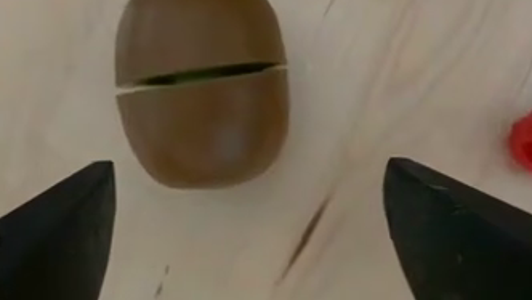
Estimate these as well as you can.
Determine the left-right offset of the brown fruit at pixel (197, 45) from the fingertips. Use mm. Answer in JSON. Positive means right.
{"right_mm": -8}
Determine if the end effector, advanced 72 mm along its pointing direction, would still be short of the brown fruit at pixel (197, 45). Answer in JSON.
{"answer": false}
